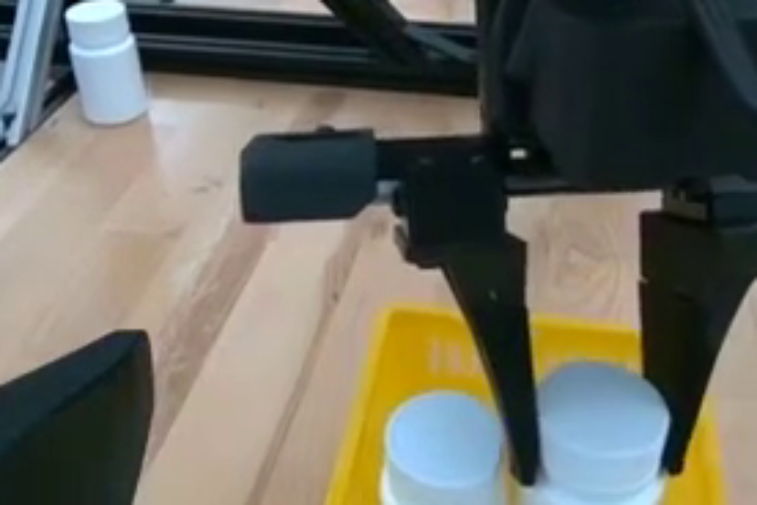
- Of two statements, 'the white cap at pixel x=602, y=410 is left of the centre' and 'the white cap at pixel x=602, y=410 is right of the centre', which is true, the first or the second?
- the second
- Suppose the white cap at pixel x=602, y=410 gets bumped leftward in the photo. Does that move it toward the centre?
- yes
